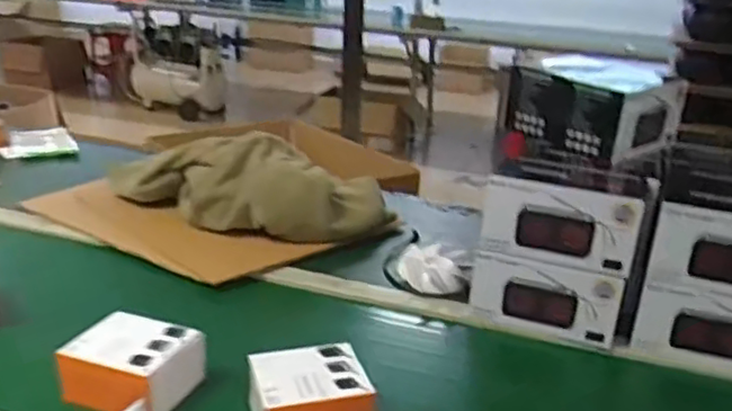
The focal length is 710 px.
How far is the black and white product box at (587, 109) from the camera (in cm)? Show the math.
Endpoints: (501, 98), (677, 119)
Actual size: about 27.7 cm
Size in the image = sqrt((677 - 501)^2 + (119 - 98)^2) = 177 px
Depth = focal length * actual size / size in the image = 710 * 27.7 / 177 = 111.1 cm
